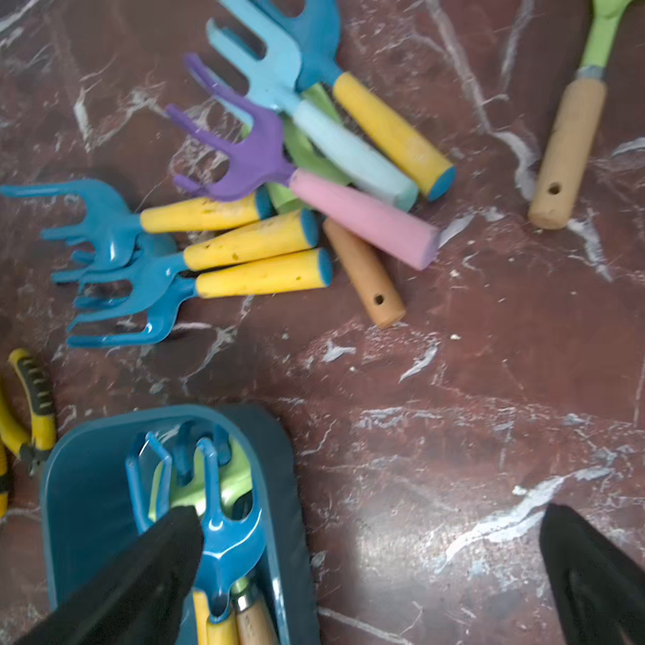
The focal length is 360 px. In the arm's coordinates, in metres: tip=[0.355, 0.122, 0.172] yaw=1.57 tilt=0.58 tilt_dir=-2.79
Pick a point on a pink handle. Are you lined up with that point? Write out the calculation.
Pink handle: at (403, 236)
Spot straight below the gripper: (420, 415)
Gap right in the image ≈ -0.006 m
Gap up in the image ≈ 0.103 m
Image right, in the arm's axes = (cos(yaw), sin(yaw)) = (cos(1.57), sin(1.57)) = (0.001, 1.000)
Image up, in the arm's axes = (-sin(yaw), cos(yaw)) = (-1.000, 0.001)
Move = gap right × image right + gap up × image up = -0.006 × (0.001, 1.000) + 0.103 × (-1.000, 0.001) = (-0.103, -0.006) m
Target = tip + move = (0.355, 0.122) + (-0.103, -0.006) = (0.252, 0.116) m
Length of the move = √((-0.103)² + (-0.006)²) = 0.103 m
Lined up (within 0.02 m)? 0.103 ≥ 0.02, so no
